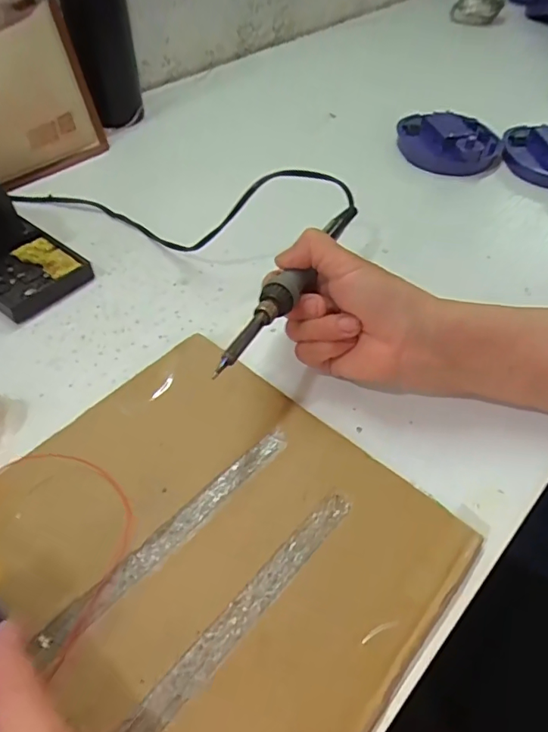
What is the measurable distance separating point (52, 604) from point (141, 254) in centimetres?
27.9

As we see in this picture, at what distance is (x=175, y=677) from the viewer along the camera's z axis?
0.229 metres

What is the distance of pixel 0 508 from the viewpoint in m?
0.268

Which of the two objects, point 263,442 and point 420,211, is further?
point 420,211

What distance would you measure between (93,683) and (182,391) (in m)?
0.164

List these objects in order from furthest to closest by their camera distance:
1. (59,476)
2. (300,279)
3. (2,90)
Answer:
(2,90) → (300,279) → (59,476)

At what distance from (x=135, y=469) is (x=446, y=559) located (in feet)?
0.586

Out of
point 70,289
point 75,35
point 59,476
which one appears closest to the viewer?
point 59,476

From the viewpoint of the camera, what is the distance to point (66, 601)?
0.814 feet

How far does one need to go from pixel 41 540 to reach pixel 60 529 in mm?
10

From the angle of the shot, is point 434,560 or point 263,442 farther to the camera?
point 263,442

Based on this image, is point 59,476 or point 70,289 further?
point 70,289

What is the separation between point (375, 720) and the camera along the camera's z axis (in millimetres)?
224

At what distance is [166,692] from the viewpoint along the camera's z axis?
0.737 feet

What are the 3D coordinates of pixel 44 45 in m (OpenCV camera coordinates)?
(-0.206, -0.287, 0.455)

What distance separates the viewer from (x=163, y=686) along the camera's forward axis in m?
0.226

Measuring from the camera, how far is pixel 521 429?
336mm

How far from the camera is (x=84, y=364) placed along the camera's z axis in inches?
13.88

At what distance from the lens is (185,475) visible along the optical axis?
0.968 feet

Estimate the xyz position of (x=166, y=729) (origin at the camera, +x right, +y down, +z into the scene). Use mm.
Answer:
(-46, 155, 216)

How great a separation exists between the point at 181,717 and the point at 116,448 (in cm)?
14.1

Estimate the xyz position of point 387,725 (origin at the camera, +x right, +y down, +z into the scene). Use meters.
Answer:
(0.050, 0.159, 0.224)

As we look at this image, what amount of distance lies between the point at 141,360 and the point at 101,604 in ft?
0.526
